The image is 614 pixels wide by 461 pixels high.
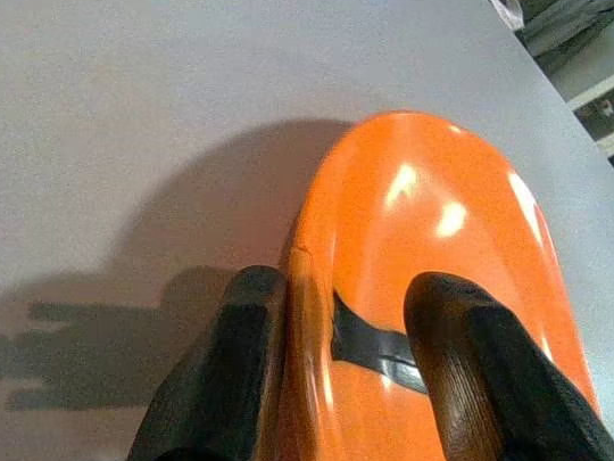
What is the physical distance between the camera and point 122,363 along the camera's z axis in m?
0.105

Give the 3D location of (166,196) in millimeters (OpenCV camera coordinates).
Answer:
(-39, -9, 130)

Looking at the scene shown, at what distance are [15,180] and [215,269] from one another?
0.052m

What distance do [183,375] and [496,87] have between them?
403 millimetres

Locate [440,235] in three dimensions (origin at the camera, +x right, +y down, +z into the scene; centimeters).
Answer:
(6.0, 0.2, 20.8)

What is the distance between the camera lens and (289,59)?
0.198m

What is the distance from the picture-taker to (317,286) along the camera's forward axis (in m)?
0.107

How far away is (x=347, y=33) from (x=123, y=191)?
6.58 inches

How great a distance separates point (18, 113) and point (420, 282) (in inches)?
4.05

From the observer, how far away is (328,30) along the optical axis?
0.231m

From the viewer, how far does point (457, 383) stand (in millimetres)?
74

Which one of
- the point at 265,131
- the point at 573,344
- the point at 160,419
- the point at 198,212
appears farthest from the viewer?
the point at 573,344

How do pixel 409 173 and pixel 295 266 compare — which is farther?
pixel 409 173

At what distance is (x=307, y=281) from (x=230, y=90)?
90 millimetres

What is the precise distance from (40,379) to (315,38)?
18.3cm

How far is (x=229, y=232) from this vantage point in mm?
138

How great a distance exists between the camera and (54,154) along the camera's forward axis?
0.378 ft

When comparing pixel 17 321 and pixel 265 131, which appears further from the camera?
pixel 265 131

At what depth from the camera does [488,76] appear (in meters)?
0.392

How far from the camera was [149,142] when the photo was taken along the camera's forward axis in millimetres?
134

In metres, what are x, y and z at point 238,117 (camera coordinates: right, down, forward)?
(-0.024, -0.039, 0.164)

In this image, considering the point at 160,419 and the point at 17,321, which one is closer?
the point at 160,419

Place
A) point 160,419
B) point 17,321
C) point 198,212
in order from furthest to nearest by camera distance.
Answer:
point 198,212 → point 17,321 → point 160,419
